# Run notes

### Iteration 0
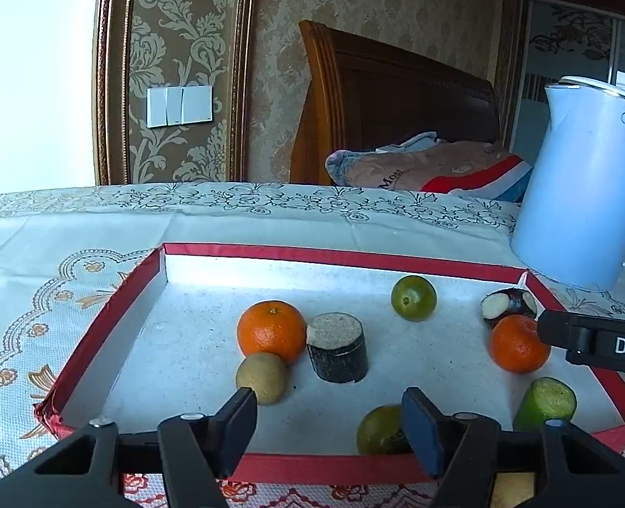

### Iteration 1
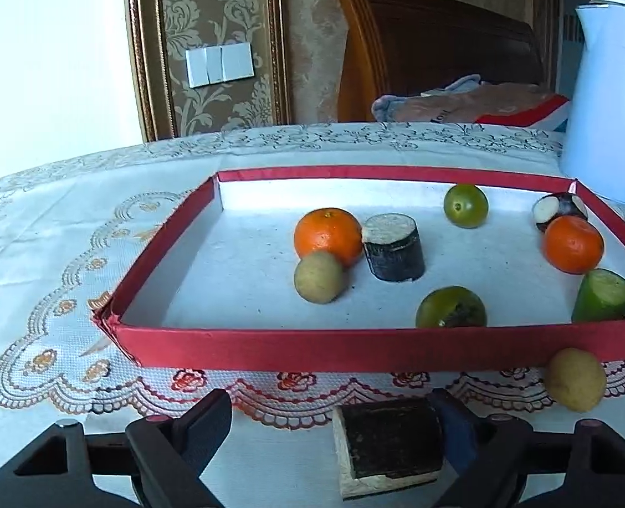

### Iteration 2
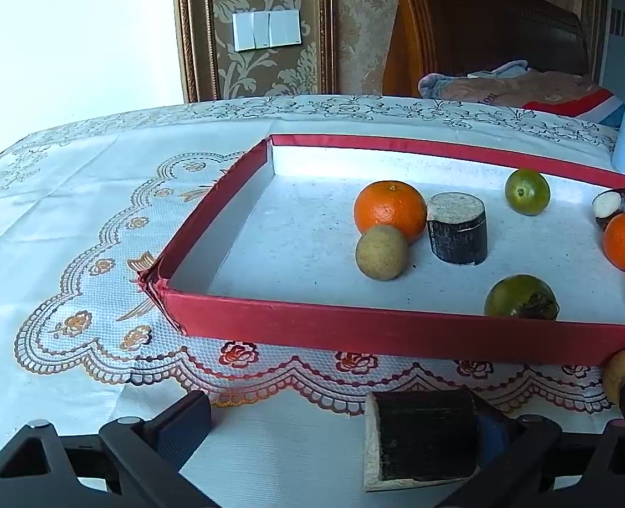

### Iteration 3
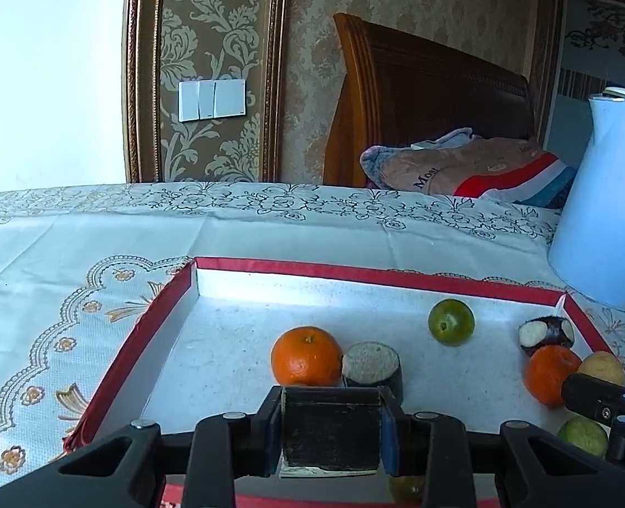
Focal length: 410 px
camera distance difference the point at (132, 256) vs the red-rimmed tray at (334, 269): 69mm
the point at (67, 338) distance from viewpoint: 269mm
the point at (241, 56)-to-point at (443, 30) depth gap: 629mm
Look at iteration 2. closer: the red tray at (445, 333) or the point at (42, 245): the red tray at (445, 333)
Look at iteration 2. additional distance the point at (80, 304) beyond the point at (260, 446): 72mm
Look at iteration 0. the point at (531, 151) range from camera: 3249mm
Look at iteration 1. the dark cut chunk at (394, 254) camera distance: 233mm
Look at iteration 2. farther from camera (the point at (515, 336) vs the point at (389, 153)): the point at (389, 153)
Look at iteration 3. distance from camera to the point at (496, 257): 441mm
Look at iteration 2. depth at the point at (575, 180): 290mm
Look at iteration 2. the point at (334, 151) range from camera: 318mm
